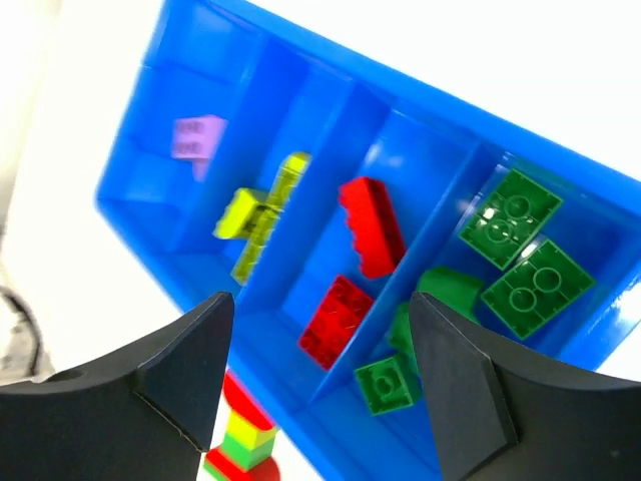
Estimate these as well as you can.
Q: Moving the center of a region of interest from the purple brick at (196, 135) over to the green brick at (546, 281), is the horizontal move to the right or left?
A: right
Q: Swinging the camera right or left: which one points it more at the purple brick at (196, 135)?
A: left
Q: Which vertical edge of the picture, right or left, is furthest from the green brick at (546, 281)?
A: left
